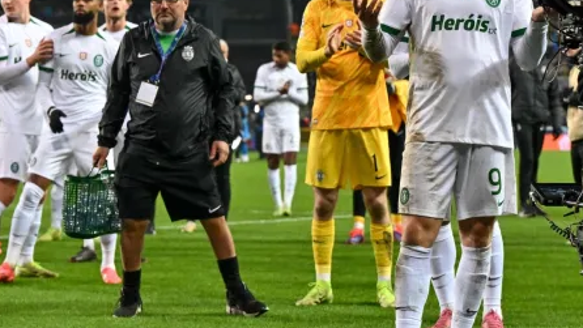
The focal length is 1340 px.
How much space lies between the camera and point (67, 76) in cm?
1059

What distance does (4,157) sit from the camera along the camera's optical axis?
10.7 metres

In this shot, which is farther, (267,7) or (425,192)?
(267,7)

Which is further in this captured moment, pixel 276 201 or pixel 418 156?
pixel 276 201

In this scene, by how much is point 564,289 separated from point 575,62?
4980 mm

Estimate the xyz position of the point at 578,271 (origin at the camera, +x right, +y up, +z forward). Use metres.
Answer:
(2.45, -0.92, 11.43)

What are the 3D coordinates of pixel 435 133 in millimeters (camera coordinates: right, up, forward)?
(685, 143, 6333)

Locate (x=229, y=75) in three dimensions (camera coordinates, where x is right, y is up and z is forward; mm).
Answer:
(-409, 585, 8797)

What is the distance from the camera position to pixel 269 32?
4695cm

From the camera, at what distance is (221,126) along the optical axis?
8629mm

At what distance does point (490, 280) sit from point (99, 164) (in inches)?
109

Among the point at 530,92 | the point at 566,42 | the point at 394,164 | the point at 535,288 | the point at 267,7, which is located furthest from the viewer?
the point at 267,7

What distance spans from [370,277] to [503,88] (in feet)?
15.0

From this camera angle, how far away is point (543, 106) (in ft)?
55.8

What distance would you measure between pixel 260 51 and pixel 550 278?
35754mm

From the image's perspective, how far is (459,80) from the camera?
6.33m

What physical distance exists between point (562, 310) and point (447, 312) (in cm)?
144

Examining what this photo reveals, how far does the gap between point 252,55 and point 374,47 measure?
40045 mm

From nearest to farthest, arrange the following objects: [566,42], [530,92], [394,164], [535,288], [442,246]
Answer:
[566,42]
[442,246]
[535,288]
[394,164]
[530,92]

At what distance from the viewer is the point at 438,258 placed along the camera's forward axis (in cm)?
753

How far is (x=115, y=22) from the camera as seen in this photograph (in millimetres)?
10553

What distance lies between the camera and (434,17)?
632 cm

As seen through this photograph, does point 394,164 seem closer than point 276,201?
Yes
